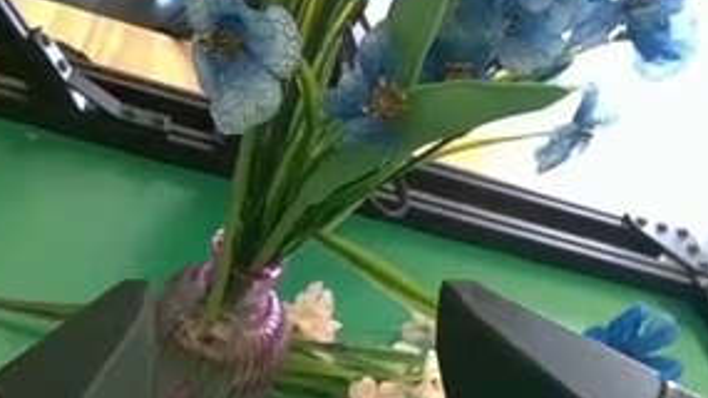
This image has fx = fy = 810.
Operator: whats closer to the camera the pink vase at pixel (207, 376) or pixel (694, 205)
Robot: the pink vase at pixel (207, 376)
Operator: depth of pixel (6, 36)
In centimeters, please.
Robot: ~48.4 cm
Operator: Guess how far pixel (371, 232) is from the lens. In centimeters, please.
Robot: ~58.2 cm
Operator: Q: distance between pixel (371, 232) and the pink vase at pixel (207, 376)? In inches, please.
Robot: ~11.3 in
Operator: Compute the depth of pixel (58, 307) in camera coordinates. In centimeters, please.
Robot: ~40.7 cm
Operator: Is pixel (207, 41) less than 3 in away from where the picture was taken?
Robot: no
